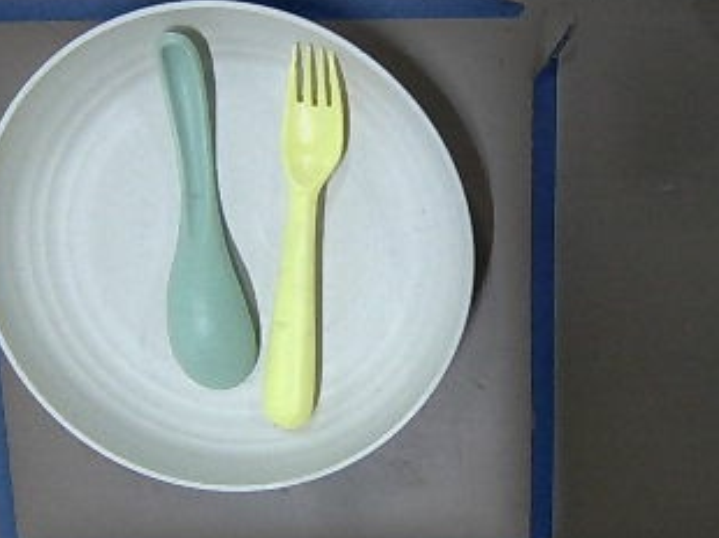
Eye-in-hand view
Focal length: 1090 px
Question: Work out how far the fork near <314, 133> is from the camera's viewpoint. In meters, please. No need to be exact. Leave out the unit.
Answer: 0.44

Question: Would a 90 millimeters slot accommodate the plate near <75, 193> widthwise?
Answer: no

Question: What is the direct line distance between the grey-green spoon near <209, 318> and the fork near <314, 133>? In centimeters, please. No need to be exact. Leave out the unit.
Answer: 9

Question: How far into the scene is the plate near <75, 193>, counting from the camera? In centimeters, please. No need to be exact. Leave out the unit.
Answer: 45

